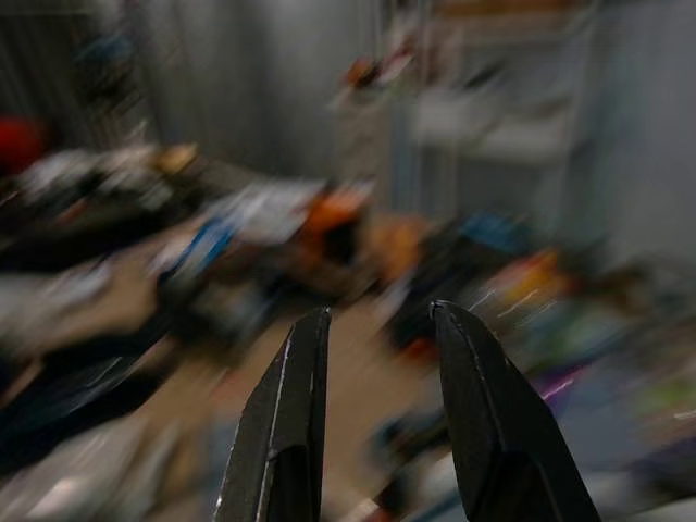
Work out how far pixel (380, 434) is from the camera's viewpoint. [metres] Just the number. 0.34
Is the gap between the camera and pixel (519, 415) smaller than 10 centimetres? yes
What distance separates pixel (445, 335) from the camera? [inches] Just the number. 4
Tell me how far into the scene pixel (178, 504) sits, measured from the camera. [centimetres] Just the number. 30
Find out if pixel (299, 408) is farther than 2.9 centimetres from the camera yes
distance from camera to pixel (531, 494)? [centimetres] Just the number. 6
